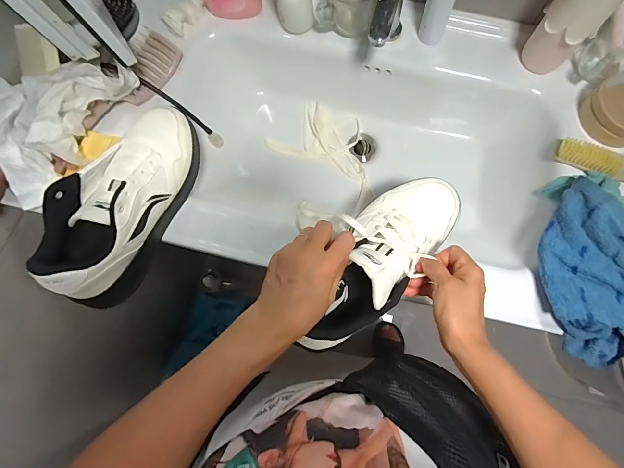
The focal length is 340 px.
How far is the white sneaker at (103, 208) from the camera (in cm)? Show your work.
Edges: (163, 108), (61, 296)
Real size across the view ≈ 28.0 cm
Size in pixels = √((163 - 61)² + (296 - 108)²) = 214 px
Depth = focal length × real size / size in pixels = 340 × 28.0 / 214 = 44.5 cm
